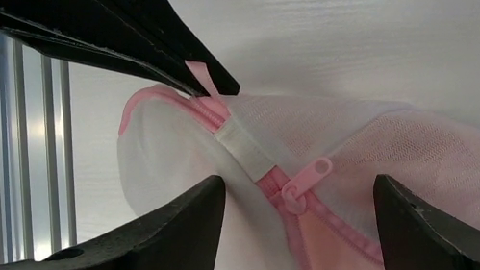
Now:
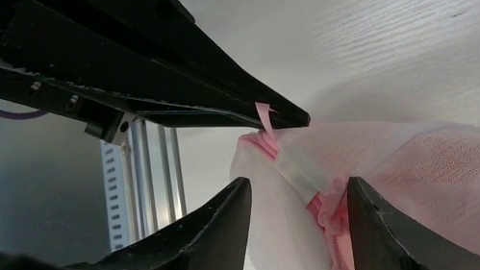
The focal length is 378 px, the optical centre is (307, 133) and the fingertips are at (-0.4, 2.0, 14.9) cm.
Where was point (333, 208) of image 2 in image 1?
[304, 188]
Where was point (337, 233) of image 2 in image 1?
[300, 213]
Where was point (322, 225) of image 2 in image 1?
[278, 202]
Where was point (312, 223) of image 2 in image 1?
[261, 199]
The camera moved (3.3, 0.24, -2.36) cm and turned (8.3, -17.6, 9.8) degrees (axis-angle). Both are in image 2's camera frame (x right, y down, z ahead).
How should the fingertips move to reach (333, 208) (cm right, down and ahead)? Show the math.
Match in image 1: (304, 188)
Lens distortion: small
With the camera's turn undone = (304, 188) rotated by (-8.3, 17.6, -9.8) degrees = (441, 239)
Shift in x = 441 - 333 = 108 px
Pixels from centre = 441 - 307 = 134 px
Depth = (focal length * move right - pixels from centre * move ahead) / shift = (378 * 3.3 - 134 * (-2.36)) / 108 = (1247.4 - (-316.24)) / 108 = 1563.64 / 108 = 14.5 cm
Right of the camera = (x - centre x) * depth / focal length = (333 - 307) * 14.5 / 378 = 1.0 cm
Down from the camera = (y - centre y) * depth / focal length = (208 - 133) * 14.5 / 378 = 2.9 cm
From the fingertips = (right, down, depth) - fingertips = (1.0, 2.9, 14.5) - (-0.4, 2.0, 14.9) = (1.4, 0.9, -0.4) cm
If I closed now, would that point be between the fingertips? yes
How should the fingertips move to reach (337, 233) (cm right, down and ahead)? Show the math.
Match in image 1: (300, 213)
Lens distortion: small
With the camera's turn undone = (300, 213) rotated by (-8.3, 17.6, -9.8) degrees = (442, 268)
Shift in x = 442 - 337 = 105 px
Pixels from centre = 442 - 307 = 135 px
Depth = (focal length * move right - pixels from centre * move ahead) / shift = (378 * 3.3 - 135 * (-2.36)) / 105 = (1247.4 - (-318.6)) / 105 = 1566 / 105 = 14.9 cm
Right of the camera = (x - centre x) * depth / focal length = (337 - 307) * 14.9 / 378 = 1.2 cm
Down from the camera = (y - centre y) * depth / focal length = (233 - 133) * 14.9 / 378 = 3.9 cm
From the fingertips = (right, down, depth) - fingertips = (1.2, 3.9, 14.9) - (-0.4, 2.0, 14.9) = (1.6, 1.9, 0.0) cm
If I closed now, would that point be between the fingertips? maybe
